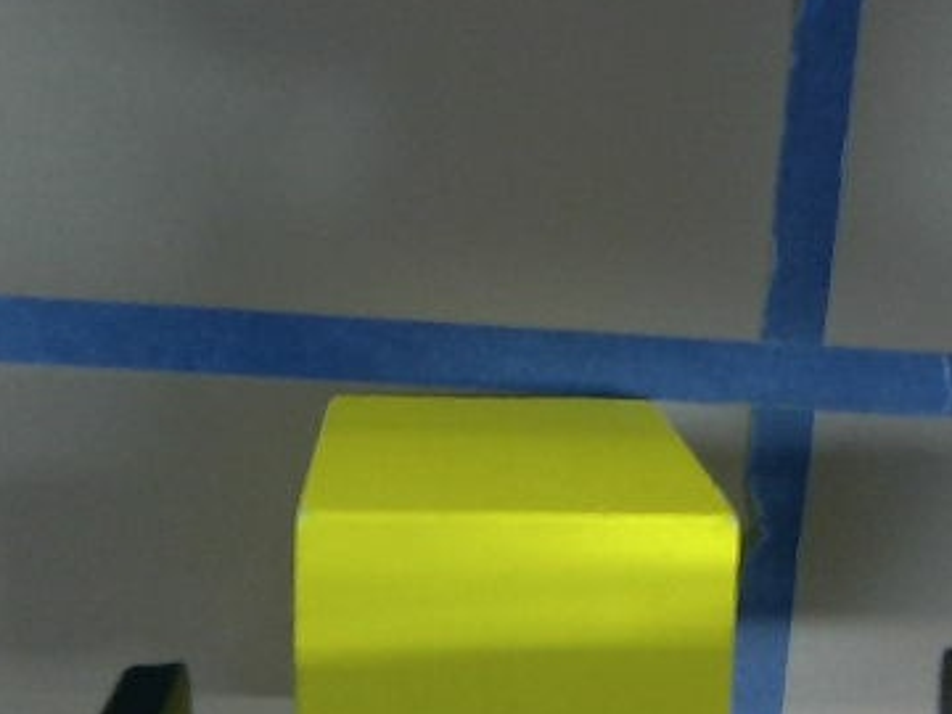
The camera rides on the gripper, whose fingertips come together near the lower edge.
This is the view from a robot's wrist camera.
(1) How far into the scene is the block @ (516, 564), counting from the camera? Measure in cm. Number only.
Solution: 13.2
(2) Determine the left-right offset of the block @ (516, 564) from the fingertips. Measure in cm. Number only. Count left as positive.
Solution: 0.6
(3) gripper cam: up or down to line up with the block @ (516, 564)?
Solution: up
